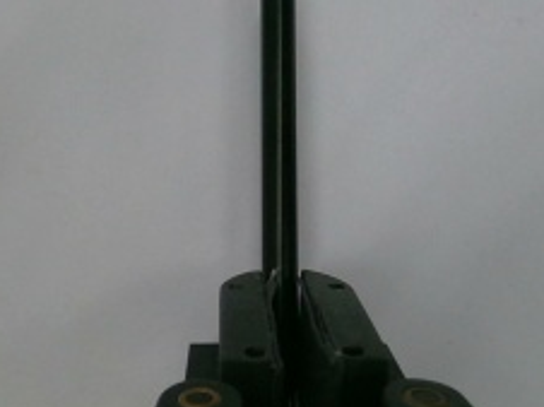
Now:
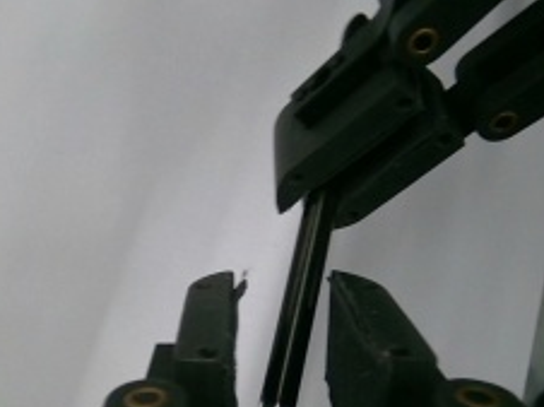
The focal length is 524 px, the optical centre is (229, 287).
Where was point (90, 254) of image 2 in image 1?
[487, 195]
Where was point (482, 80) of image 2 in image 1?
moved
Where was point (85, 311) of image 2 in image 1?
[452, 288]
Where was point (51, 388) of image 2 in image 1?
hidden
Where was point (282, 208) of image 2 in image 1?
moved
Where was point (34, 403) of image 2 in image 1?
hidden
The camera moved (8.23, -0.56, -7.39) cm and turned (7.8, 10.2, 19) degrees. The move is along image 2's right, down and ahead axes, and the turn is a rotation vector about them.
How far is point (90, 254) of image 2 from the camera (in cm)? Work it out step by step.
Same point in image 1: (487, 195)
Lens distortion: small
Without the rotation = (487, 195) rotated by (-7.8, -10.2, -19) degrees = (348, 212)
Disparity in x = 348 - 90 = 258 px
Pixels from centre = 348 - 229 = 119 px
Depth = (focal length * move right - pixels from centre * move ahead) / disparity = (524 * 8.23 - 119 * (-7.39)) / 258 = (4312.52 - (-879.41)) / 258 = 5191.93 / 258 = 20.1 cm
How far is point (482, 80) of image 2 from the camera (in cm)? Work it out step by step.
Same point in image 1: it moved, so can't triangulate
Estimated depth ~ 10.9 cm
